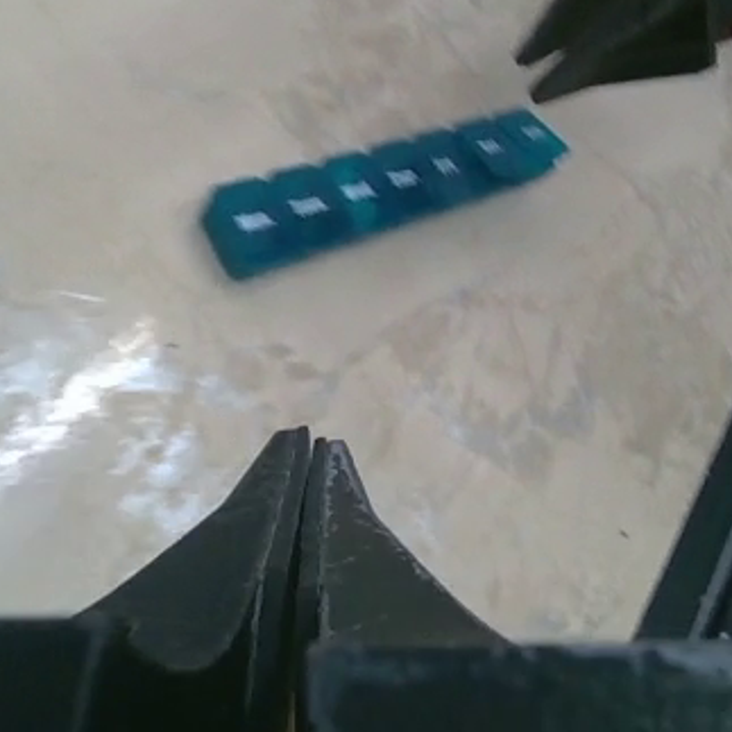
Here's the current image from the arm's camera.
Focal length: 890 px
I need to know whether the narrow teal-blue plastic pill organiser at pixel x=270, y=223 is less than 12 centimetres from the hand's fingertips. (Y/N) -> N.
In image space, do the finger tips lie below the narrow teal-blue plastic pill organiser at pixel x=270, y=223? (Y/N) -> Y.
